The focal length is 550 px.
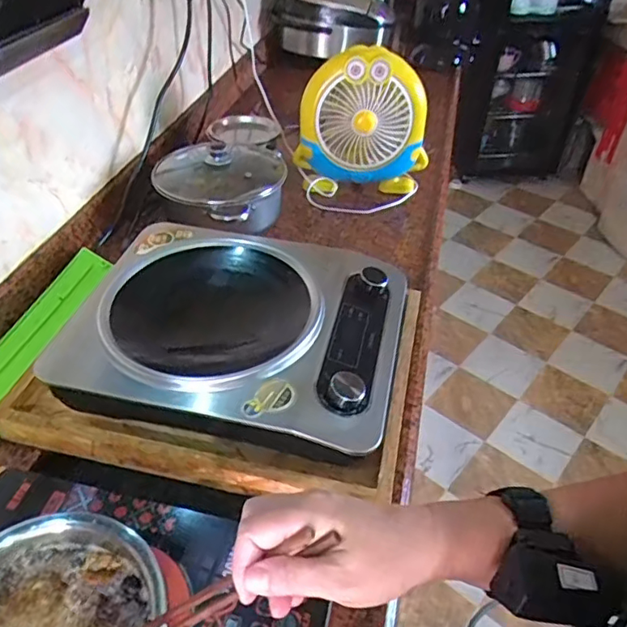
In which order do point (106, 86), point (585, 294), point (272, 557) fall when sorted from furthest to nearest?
point (585, 294) → point (106, 86) → point (272, 557)

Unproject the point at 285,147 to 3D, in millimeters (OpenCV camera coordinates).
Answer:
(-62, -372, 1239)

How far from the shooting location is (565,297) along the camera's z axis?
7.539 ft

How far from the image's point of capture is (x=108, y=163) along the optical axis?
1.036 m

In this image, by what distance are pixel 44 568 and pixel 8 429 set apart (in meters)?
0.230

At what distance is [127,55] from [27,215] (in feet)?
1.330

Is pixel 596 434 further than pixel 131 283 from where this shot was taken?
Yes

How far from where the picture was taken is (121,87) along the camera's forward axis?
1.046 m

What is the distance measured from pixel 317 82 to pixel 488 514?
0.973 meters

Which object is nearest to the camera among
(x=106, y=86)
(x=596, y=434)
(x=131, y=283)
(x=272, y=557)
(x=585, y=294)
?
(x=272, y=557)

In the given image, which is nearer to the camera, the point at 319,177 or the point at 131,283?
the point at 131,283

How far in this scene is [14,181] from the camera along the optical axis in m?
0.800

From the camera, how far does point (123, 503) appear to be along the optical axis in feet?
1.985

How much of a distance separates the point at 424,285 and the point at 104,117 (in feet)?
2.138

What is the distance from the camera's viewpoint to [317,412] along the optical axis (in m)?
0.601

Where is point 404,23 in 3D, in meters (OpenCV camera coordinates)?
(0.406, -1.293, 2.469)

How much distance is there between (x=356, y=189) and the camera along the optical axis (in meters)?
1.238

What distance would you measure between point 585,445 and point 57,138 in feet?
5.150

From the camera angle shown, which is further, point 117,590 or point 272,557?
point 117,590

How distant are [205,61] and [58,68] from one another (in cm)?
51.6

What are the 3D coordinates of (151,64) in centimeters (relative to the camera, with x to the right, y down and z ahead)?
(-33.2, -50.9, 113.4)

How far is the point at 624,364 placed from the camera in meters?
1.949

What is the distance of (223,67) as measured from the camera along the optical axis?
150.1cm
